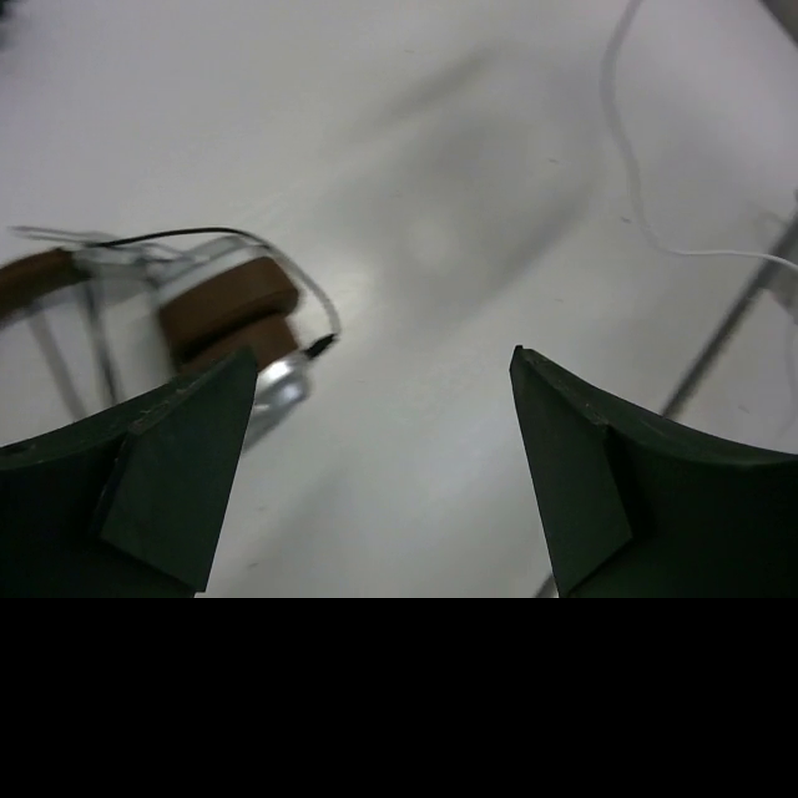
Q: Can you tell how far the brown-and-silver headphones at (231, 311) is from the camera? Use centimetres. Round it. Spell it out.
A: twenty-two centimetres
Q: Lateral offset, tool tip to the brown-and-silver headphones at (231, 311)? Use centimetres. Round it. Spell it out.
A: left by seven centimetres
